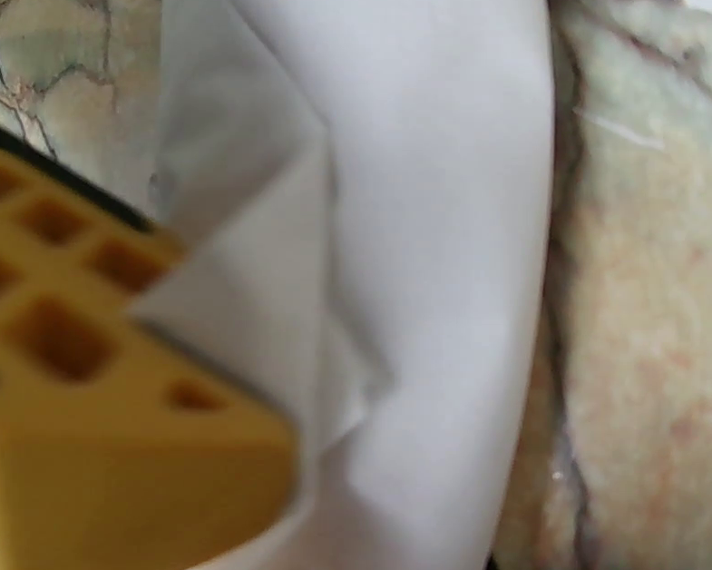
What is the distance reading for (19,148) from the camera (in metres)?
0.076

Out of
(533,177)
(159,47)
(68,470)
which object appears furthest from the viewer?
(159,47)

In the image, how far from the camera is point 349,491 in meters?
0.075

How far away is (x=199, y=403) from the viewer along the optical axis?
0.060m

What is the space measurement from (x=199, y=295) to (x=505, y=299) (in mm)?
34

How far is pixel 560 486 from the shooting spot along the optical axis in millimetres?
70

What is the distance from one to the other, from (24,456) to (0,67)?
7.81 inches

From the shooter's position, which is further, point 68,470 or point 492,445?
point 492,445

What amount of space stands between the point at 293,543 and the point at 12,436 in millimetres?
51

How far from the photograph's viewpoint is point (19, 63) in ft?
0.562

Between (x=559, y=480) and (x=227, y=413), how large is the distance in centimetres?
4.2

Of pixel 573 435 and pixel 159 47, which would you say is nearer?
pixel 573 435

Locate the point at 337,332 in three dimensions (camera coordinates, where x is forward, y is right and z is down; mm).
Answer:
(71, -2, 6)

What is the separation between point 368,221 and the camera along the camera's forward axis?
2.78 inches

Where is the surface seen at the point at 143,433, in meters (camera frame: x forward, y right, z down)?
(0.050, -0.018, 0.013)

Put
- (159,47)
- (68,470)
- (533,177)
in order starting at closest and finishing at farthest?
(68,470) < (533,177) < (159,47)

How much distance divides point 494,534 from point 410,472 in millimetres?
17

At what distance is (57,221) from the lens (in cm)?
7.0

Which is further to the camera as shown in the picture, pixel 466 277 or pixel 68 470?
pixel 466 277

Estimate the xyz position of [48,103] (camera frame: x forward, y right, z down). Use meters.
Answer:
(0.156, -0.088, -0.054)

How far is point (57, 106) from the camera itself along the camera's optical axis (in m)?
0.151

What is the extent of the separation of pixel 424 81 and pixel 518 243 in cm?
2.1

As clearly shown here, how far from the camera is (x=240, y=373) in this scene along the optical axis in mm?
65
